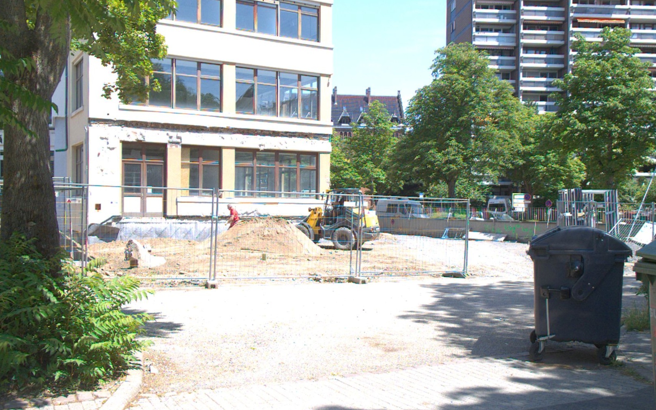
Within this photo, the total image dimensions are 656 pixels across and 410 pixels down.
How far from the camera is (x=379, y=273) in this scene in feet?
56.7

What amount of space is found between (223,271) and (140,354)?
948 cm

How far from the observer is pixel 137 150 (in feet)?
124

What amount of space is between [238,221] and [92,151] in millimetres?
8131

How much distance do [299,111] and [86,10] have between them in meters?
31.7

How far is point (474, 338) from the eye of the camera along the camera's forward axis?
8.41 meters

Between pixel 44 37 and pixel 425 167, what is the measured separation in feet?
142

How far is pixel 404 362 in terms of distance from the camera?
23.2 feet

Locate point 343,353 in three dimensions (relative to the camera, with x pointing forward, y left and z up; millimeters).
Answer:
(7524, -175, -1628)

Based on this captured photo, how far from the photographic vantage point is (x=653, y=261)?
173 inches

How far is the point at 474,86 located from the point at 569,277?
40.2m

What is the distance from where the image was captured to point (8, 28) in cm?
548

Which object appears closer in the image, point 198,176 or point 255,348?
point 255,348

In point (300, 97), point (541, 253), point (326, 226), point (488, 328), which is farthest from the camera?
point (300, 97)

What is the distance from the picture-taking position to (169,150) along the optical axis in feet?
108

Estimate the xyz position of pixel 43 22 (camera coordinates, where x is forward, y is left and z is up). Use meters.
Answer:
(6.15, 2.67, 1.64)

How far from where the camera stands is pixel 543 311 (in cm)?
725

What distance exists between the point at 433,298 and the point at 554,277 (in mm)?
5501

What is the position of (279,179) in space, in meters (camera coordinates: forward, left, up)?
(36.20, 2.69, 1.35)

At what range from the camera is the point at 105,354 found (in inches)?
237

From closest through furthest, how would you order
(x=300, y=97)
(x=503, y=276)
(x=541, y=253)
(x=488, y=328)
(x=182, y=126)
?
1. (x=541, y=253)
2. (x=488, y=328)
3. (x=503, y=276)
4. (x=182, y=126)
5. (x=300, y=97)

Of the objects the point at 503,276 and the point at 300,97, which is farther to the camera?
the point at 300,97
